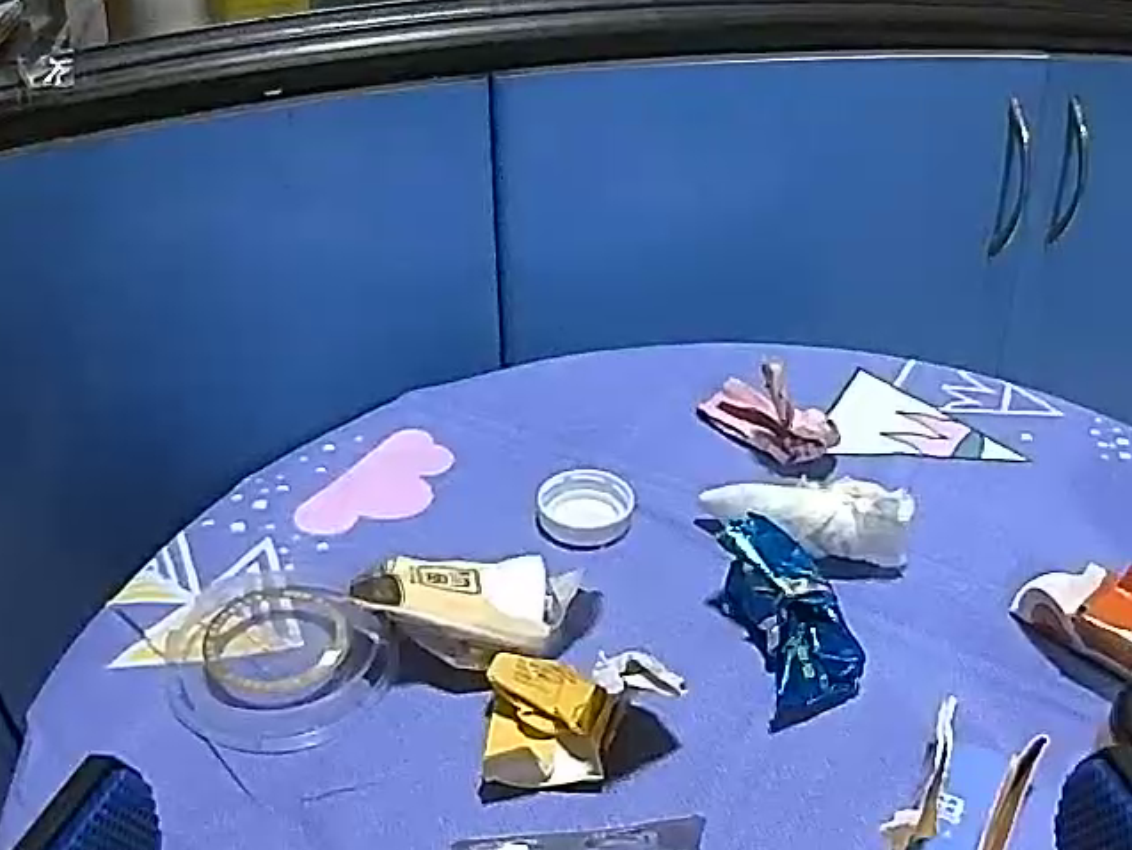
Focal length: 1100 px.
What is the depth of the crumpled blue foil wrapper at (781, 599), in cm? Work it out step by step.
Real size ~ 7.9 cm
Edge pixels: (748, 517), (826, 712)
Size in pixels = sqrt((826 - 748)**2 + (712 - 517)**2) = 210 px
Distance from the camera = focal length * real size / size in pixels = 1100 * 7.9 / 210 = 41.4 cm
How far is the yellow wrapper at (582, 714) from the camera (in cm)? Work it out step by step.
Real size ~ 3.7 cm
Edge pixels: (582, 674), (582, 785)
Size in pixels = 785 - 674 = 111 px
Distance from the camera = focal length * real size / size in pixels = 1100 * 3.7 / 111 = 36.7 cm
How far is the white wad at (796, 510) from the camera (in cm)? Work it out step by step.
Real size ~ 8.8 cm
Edge pixels: (702, 491), (911, 533)
Size in pixels = sqrt((911 - 702)**2 + (533 - 491)**2) = 213 px
Distance from the camera = focal length * real size / size in pixels = 1100 * 8.8 / 213 = 45.4 cm
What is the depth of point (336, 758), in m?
0.356
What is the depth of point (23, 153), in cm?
48.4
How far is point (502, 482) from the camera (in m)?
0.491
